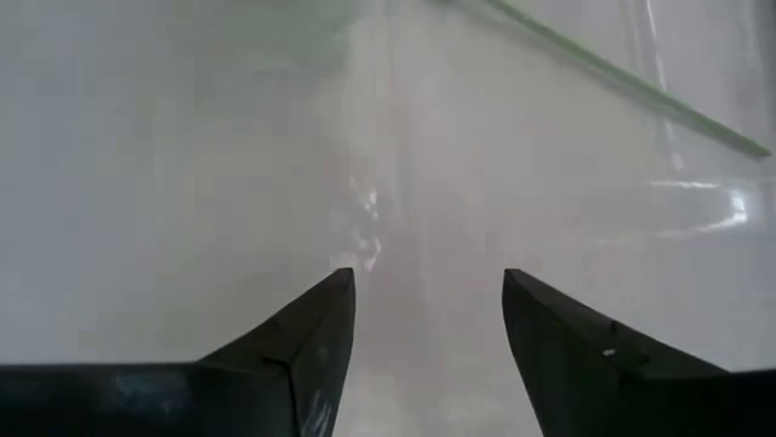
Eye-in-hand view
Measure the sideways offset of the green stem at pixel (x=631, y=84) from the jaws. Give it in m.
Just about 0.130 m right.

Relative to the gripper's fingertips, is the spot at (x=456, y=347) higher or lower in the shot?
In the shot, the spot at (x=456, y=347) appears lower than the gripper's fingertips.

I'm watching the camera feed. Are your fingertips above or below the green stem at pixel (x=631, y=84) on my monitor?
In the 2D image, the fingertips are below the green stem at pixel (x=631, y=84).

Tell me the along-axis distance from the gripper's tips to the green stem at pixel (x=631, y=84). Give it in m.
About 0.147 m along the axis.

